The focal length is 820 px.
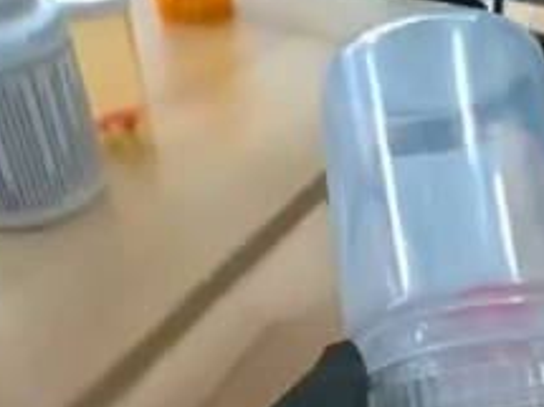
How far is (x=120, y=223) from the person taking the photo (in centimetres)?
28.7

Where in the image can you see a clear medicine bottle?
(446, 160)

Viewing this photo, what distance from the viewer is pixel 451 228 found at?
9.6cm

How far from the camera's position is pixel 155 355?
0.244m

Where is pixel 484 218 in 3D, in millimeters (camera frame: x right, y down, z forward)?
(25, 2, 95)

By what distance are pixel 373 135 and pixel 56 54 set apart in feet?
0.604

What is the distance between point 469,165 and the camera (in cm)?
9.8

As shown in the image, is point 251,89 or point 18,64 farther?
point 251,89

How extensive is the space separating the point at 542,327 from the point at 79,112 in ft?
0.709

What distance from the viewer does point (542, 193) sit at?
9.8 cm

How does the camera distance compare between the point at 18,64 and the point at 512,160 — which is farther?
the point at 18,64

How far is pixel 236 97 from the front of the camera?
359 millimetres

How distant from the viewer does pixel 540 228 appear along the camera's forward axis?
9.6cm

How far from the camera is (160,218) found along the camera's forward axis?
0.945 ft

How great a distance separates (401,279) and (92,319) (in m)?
0.167

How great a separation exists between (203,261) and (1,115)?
0.240ft

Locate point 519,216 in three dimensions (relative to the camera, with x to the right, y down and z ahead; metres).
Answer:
(0.030, 0.001, 0.096)

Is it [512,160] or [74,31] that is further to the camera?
[74,31]
